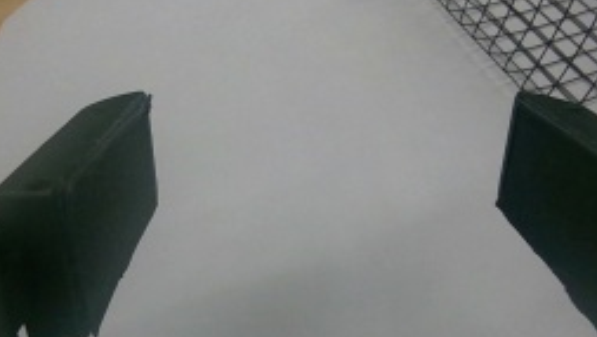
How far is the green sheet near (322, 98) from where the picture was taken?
I don't see any green sheet in this image.
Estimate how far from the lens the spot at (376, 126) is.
222 mm.
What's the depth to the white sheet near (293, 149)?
215 mm.
